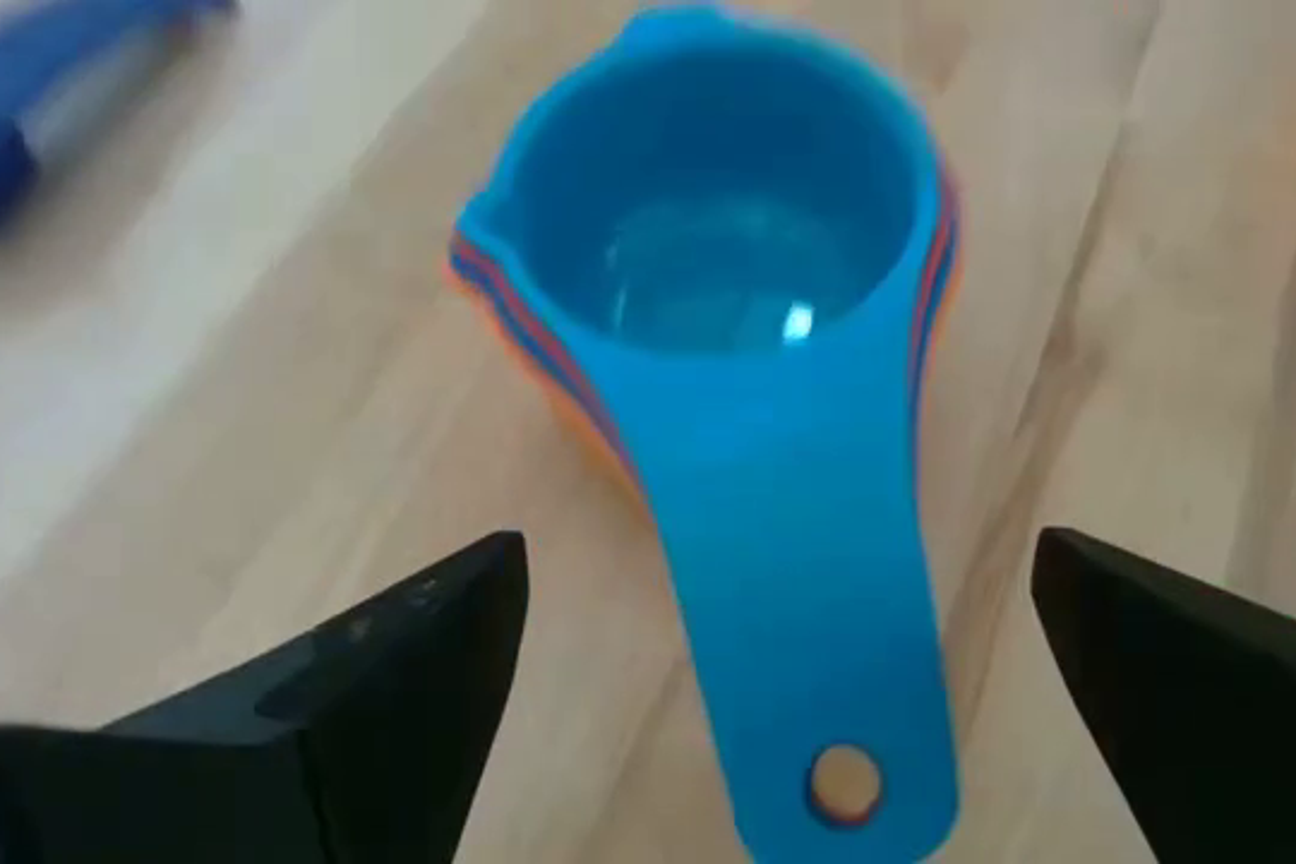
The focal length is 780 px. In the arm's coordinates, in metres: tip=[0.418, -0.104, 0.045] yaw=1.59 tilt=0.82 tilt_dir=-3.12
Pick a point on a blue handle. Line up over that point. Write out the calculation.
Blue handle: pixel (805, 649)
Spot straight below the gripper: (774, 575)
Gap right in the image ≈ 0.004 m
Gap up in the image ≈ -0.009 m
Image right, in the arm's axes = (cos(yaw), sin(yaw)) = (cos(1.59), sin(1.59)) = (-0.019, 1.000)
Image up, in the arm's axes = (-sin(yaw), cos(yaw)) = (-1.000, -0.019)
Move = gap right × image right + gap up × image up = 0.004 × (-0.019, 1.000) + (-0.009) × (-1.000, -0.019) = (0.009, 0.004) m
Goal = tip + move = (0.418, -0.104) + (0.009, 0.004) = (0.427, -0.100) m
Distance to move = √(0.009² + 0.004²) = 0.010 m
Already lined up (within 0.02 m)? 0.010 < 0.02, so yes
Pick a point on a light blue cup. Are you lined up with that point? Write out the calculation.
Light blue cup: pixel (721, 229)
Spot straight below the gripper: (774, 575)
Gap right in the image ≈ -0.006 m
Gap up in the image ≈ 0.080 m
Image right, in the arm's axes = (cos(yaw), sin(yaw)) = (cos(1.59), sin(1.59)) = (-0.019, 1.000)
Image up, in the arm's axes = (-sin(yaw), cos(yaw)) = (-1.000, -0.019)
Move = gap right × image right + gap up × image up = -0.006 × (-0.019, 1.000) + 0.080 × (-1.000, -0.019) = (-0.080, -0.008) m
Goal = tip + move = (0.418, -0.104) + (-0.080, -0.008) = (0.338, -0.112) m
Distance to move = √((-0.080)² + (-0.008)²) = 0.080 m
Lined up (within 0.02 m)? 0.080 ≥ 0.02, so no
